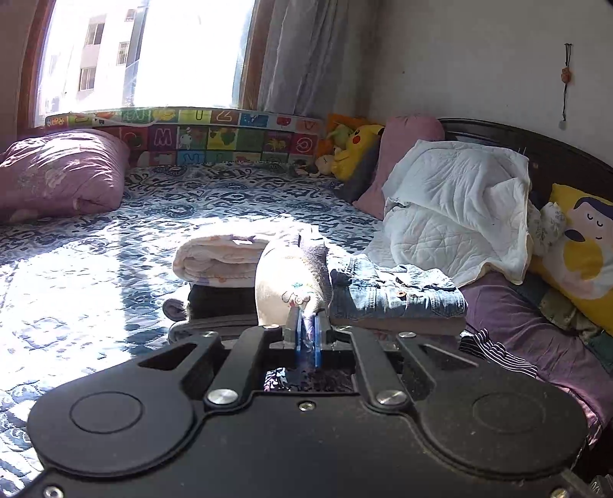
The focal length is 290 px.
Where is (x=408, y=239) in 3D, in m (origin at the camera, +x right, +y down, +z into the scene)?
(0.308, -0.023, 0.837)

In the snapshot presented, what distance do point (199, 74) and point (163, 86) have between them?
22.1 cm

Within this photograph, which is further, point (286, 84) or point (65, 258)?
point (286, 84)

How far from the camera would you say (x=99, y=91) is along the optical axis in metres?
1.076

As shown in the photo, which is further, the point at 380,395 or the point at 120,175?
the point at 120,175

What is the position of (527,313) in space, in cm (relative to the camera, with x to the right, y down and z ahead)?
(55.9, 16.9, 55.4)

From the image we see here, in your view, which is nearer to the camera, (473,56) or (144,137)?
(473,56)

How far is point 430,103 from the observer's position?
125.9 centimetres

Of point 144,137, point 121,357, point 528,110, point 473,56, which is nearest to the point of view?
point 121,357

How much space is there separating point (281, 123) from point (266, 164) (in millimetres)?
273

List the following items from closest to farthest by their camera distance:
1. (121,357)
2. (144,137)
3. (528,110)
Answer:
(121,357)
(528,110)
(144,137)

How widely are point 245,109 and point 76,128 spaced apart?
1007mm

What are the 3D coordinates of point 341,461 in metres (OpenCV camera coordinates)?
(0.007, 0.041, 0.043)

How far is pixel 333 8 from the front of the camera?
1.267 m

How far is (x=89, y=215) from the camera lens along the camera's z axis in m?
0.862

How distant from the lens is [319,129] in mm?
1695

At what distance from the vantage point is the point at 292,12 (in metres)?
1.229

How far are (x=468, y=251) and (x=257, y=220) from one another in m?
0.744

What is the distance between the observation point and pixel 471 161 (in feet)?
2.494

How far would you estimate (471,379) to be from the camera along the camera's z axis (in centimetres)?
6.4

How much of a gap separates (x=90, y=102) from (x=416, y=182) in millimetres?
1668

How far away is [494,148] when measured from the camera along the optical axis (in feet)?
2.504

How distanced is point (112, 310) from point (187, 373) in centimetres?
57.1
